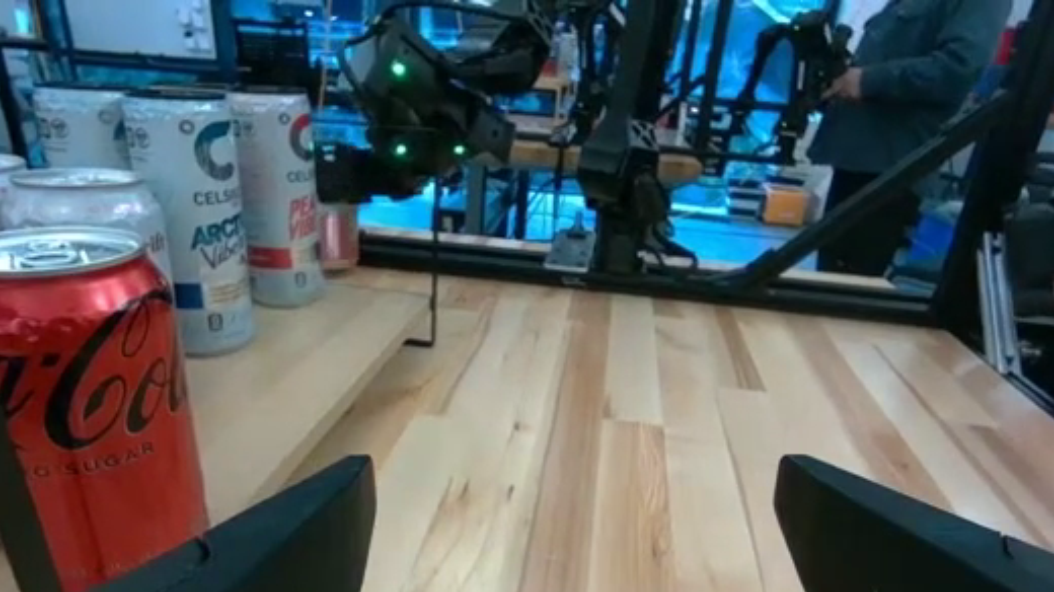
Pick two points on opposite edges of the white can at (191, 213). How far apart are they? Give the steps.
Physical span ~ 15.7 cm
Edge pixels: (174, 91), (212, 354)
Span in pixels = sqrt((212 - 174)**2 + (354 - 91)**2) = 266 px
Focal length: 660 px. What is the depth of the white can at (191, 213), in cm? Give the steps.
Distance = focal length * physical span / span in pixels = 660 * 15.7 / 266 = 39.0 cm
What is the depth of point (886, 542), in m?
0.080
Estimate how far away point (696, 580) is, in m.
0.331
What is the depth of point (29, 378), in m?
0.187
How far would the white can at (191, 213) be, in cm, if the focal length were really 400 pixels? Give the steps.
Distance = focal length * physical span / span in pixels = 400 * 15.7 / 266 = 23.6 cm
